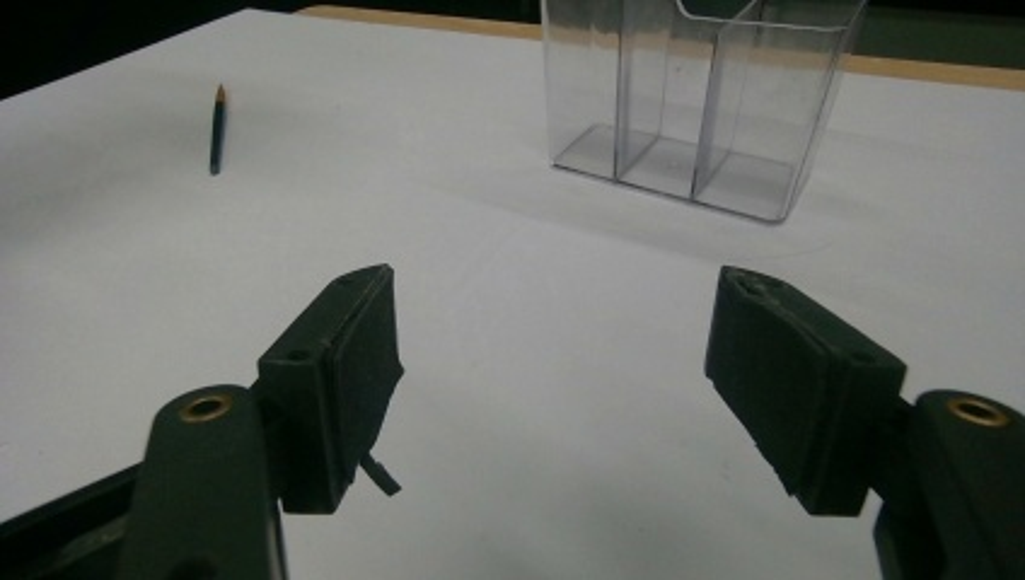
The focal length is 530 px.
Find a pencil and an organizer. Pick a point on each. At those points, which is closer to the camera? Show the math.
Pencil: at (223, 97), depth ≈ 41.3 cm
Organizer: at (692, 83), depth ≈ 21.9 cm
Compare the depths: 21.9 < 41.3
Closer: organizer
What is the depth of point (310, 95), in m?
0.409
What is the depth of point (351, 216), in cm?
28.0
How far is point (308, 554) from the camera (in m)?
0.153
